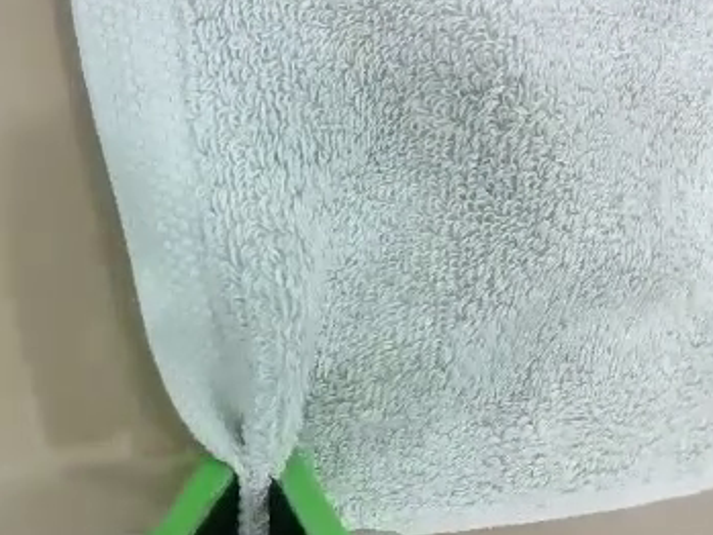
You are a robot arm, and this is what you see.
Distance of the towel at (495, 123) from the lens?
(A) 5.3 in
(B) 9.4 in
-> A
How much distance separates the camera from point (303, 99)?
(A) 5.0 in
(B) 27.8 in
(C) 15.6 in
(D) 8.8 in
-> A
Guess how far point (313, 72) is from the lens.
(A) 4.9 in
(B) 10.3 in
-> A
